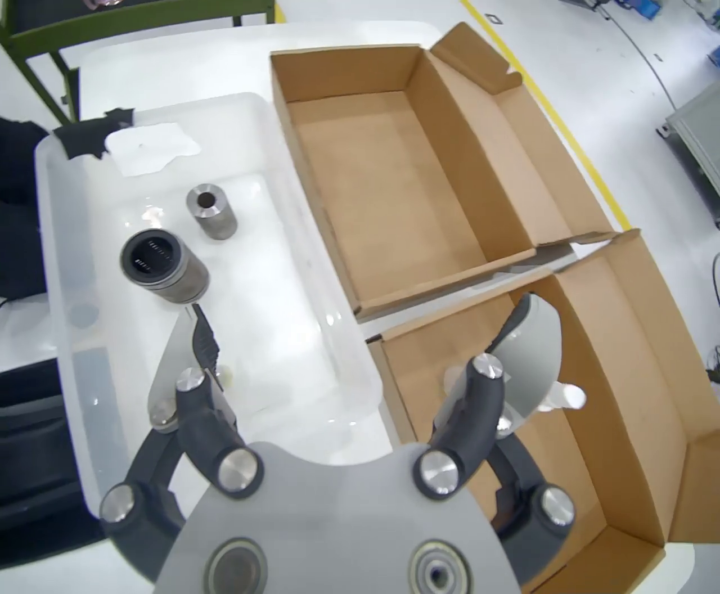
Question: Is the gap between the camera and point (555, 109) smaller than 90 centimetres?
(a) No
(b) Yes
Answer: a

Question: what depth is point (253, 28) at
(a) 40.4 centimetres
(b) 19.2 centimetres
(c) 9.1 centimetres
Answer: a

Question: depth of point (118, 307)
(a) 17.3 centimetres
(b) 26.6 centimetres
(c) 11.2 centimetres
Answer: b

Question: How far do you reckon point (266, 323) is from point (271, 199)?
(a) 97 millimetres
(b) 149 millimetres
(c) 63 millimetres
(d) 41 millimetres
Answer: b

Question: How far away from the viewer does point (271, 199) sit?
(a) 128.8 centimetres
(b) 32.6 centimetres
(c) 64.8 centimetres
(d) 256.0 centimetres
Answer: b

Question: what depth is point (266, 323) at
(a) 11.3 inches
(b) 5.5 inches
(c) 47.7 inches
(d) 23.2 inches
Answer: a

